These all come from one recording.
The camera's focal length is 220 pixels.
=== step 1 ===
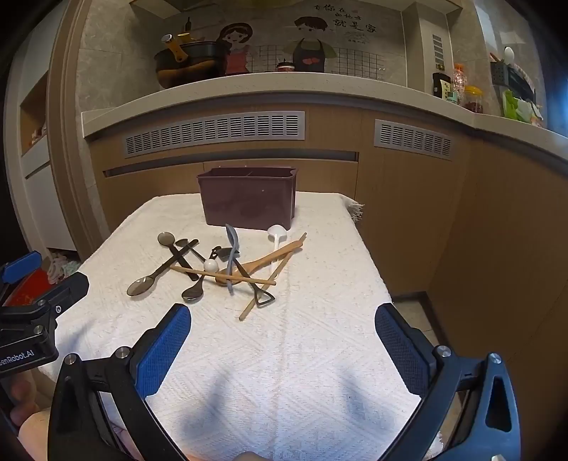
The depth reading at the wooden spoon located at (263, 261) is 12.3in.
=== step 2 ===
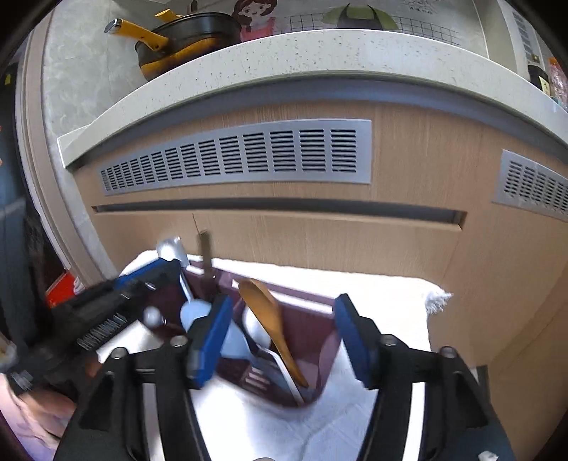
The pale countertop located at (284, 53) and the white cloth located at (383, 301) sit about 13.1in from each other.
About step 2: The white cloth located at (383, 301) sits 10.8in from the camera.
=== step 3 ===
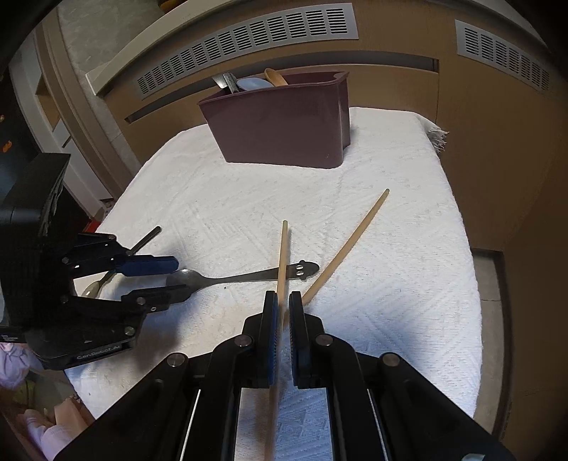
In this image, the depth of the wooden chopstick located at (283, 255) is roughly 6.8in.
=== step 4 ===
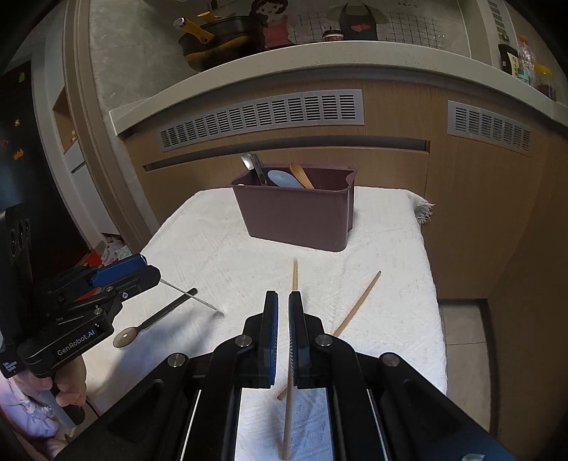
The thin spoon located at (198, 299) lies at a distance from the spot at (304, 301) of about 5.9in.
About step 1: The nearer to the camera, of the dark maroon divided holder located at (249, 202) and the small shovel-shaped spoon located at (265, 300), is the small shovel-shaped spoon.
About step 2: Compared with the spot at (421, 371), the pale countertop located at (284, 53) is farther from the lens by 3.9in.
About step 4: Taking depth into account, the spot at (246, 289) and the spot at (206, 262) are 4.0in apart.
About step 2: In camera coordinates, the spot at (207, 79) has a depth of 7.8in.
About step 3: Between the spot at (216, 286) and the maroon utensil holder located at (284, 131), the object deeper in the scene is the maroon utensil holder located at (284, 131).
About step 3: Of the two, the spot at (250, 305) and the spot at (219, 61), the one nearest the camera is the spot at (250, 305).
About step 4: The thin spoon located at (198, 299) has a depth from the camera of 11.4in.
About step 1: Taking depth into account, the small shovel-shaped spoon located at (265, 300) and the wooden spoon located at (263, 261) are 2.7in apart.
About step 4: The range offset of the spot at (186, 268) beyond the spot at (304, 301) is 3.3in.
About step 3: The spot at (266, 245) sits 7.6in from the camera.
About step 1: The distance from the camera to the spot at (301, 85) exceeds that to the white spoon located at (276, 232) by 2.4in.
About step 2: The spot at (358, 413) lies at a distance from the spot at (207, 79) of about 16.0in.
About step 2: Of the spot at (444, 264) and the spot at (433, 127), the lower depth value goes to the spot at (433, 127).
